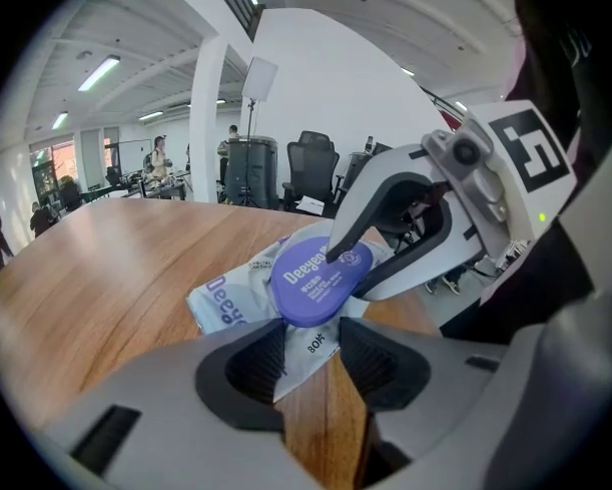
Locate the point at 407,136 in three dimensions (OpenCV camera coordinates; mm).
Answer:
(1739, -1881, 1973)

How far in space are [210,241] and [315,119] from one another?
259.8 centimetres

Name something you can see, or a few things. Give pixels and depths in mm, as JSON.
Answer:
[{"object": "purple lid", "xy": [314, 281], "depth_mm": 120}]

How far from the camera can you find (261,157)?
1.641 meters

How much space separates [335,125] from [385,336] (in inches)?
107.33

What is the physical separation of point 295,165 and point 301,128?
44.26 inches

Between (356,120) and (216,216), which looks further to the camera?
(356,120)

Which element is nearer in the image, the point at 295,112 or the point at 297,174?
the point at 297,174

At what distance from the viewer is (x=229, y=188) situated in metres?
1.816

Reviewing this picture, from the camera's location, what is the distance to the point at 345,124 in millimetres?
1956

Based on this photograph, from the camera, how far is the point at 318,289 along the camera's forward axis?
116mm

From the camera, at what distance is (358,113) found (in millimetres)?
1856

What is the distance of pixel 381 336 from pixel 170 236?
29.3 cm

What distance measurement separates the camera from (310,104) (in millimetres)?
1810

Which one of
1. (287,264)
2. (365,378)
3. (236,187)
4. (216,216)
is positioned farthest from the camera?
(236,187)

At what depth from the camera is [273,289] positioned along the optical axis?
0.378 ft

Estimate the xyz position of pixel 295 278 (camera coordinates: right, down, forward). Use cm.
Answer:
(-0.8, 2.7, 12.2)

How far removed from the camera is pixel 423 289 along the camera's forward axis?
4.650 feet
